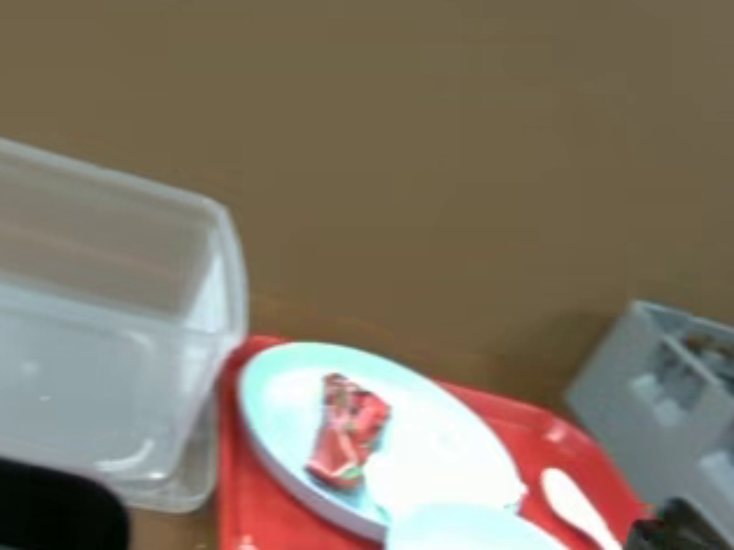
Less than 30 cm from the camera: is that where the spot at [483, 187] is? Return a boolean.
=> false
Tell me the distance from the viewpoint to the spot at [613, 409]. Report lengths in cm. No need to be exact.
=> 63 cm
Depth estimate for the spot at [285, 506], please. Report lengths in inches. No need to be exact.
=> 16 in
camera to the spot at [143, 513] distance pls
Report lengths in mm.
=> 362 mm
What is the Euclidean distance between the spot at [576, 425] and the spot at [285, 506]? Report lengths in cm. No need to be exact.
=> 32 cm
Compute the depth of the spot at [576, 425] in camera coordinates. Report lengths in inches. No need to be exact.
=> 26 in
